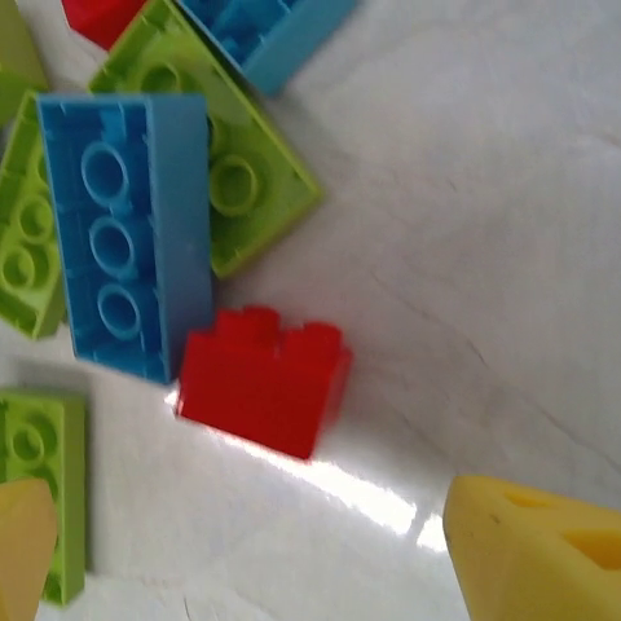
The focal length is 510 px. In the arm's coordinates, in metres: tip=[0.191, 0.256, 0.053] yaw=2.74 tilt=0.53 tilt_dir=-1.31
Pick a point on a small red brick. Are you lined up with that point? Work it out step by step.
Small red brick: pixel (265, 375)
Going straight down, the gripper lands at: (303, 437)
Gap right in the picture ≈ 0.000 m
Gap up in the picture ≈ 0.022 m
Picture right, in the arm's axes = (cos(yaw), sin(yaw)) = (cos(2.74), sin(2.74)) = (-0.920, 0.391)
Picture up, in the arm's axes = (-sin(yaw), cos(yaw)) = (-0.391, -0.920)
Move = gap right · picture right + gap up · picture up = 0.000 · (-0.920, 0.391) + 0.022 · (-0.391, -0.920) = (-0.009, -0.020) m
New position = tip + move = (0.191, 0.256) + (-0.009, -0.020) = (0.182, 0.236) m
Distance to move = √((-0.009)² + (-0.020)²) = 0.022 m
Lined up (within 0.02 m)? 0.022 ≥ 0.02, so no
